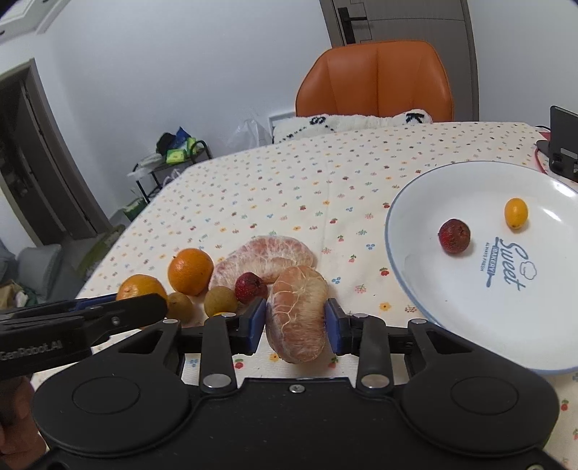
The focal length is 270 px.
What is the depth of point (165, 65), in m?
1.435
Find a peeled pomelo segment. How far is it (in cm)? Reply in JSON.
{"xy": [298, 313], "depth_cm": 12.4}
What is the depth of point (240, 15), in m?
1.193
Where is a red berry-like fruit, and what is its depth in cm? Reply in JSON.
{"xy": [249, 286], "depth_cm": 19.7}
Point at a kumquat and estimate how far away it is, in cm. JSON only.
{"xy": [516, 212], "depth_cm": 17.0}
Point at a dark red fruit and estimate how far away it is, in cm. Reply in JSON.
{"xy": [454, 235], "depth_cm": 17.1}
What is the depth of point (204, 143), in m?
1.788
